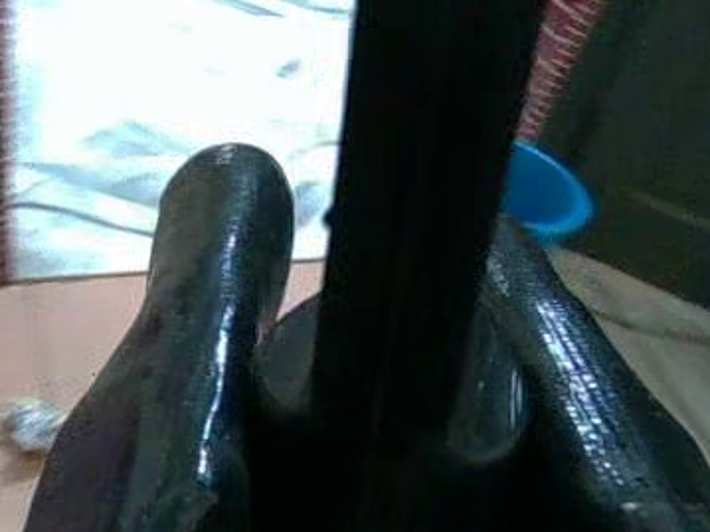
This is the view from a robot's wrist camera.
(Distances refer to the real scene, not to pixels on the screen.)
Query: What's the distance between the point at 4,315 and the point at 517,254?
Result: 105.6 cm
Query: Compute the depth difference, the point at 105,196 minus the point at 519,422.
Result: 121.2 cm
Query: How far from the camera would you say the point at 4,315 is?
Result: 102.3 cm
Query: For this image, is the point at 517,254 less than 15 cm away from the camera? True or false?
Result: true
Query: Estimate how far the point at 208,236 lies from the point at 105,196 in the physical scene.
Result: 126.1 cm
